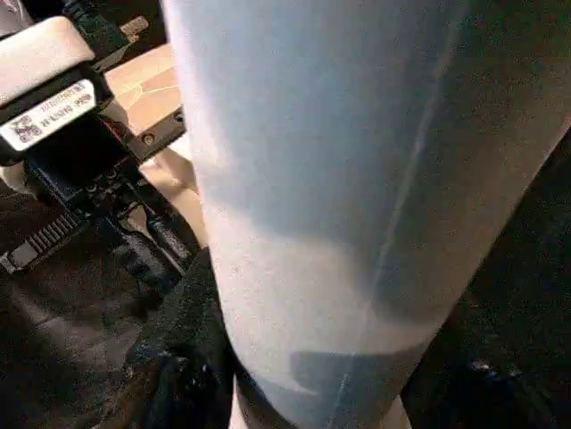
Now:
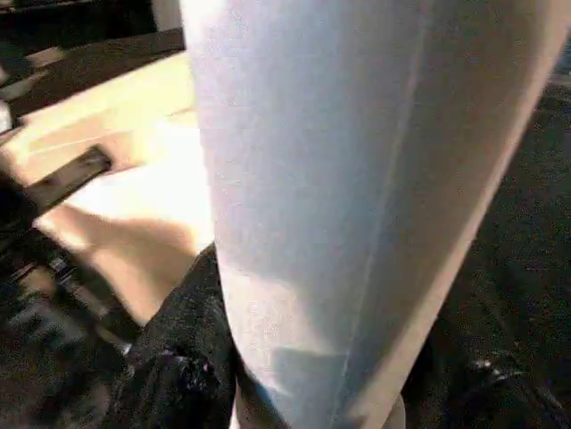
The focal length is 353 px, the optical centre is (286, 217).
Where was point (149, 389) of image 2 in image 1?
on the gripper
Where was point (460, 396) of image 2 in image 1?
on the gripper
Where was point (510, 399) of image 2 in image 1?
on the gripper
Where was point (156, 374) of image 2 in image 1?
on the gripper
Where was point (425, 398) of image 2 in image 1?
on the gripper
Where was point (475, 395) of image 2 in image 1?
on the gripper
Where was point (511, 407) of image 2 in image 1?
on the gripper
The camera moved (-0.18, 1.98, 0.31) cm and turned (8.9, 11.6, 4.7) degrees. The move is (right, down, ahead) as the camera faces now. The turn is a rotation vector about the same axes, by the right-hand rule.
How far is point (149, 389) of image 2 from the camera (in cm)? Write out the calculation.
In image 1: it moves with the camera, so can't triangulate
Depth: about 6.0 cm
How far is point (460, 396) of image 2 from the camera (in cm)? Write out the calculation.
In image 1: it moves with the camera, so can't triangulate
Depth: about 6.4 cm
